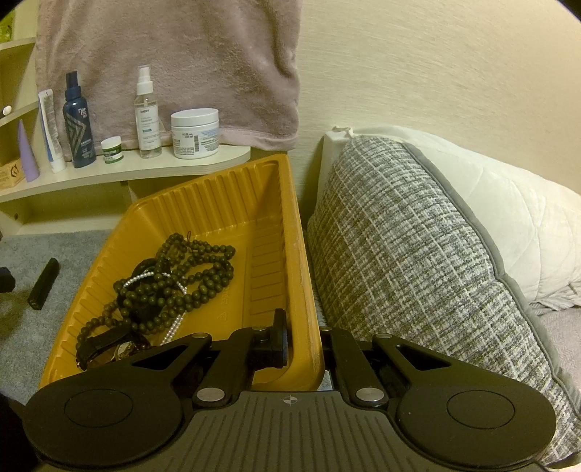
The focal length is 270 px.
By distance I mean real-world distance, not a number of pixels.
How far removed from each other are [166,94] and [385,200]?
1.034 feet

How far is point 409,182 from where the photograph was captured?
0.21 meters

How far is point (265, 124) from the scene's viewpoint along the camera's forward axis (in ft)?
1.15

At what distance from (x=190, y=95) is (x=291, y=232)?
0.29 m

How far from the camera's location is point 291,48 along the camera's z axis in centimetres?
28.1

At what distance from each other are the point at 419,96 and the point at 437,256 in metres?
0.36

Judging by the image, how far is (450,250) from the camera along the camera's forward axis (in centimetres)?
17.5

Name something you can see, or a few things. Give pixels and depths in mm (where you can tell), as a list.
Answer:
- watch (108,343): 144 mm
- black tube (43,277)
- tray (217,203): 307 mm
- pearl strand (174,322)

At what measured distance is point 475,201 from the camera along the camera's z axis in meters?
0.30

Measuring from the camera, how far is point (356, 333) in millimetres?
210

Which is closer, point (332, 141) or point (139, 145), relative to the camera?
point (139, 145)

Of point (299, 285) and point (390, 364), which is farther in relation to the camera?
point (299, 285)

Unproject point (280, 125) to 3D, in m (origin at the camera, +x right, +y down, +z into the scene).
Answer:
(-0.011, -0.176, 0.352)

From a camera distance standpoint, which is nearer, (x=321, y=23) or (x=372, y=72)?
(x=321, y=23)

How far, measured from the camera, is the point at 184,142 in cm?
29.7

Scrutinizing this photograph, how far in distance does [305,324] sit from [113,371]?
71 millimetres

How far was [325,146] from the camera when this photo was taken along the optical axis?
1.344ft

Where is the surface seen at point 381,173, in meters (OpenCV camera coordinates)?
(0.085, -0.071, 0.231)
